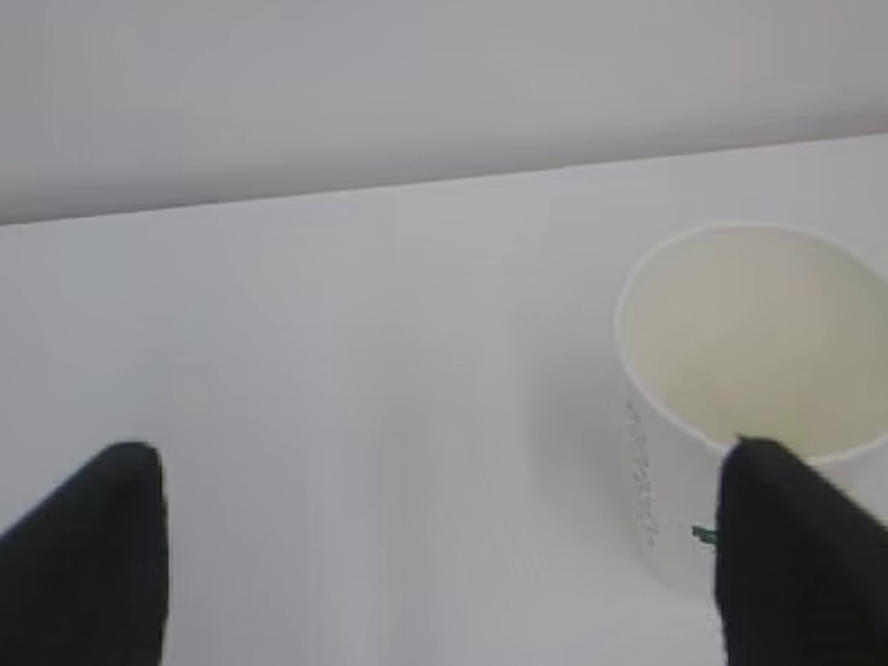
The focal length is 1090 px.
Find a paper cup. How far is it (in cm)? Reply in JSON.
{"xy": [755, 331], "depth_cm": 37.1}
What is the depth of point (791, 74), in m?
0.54
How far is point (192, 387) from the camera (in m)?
0.46
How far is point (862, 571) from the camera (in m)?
0.09
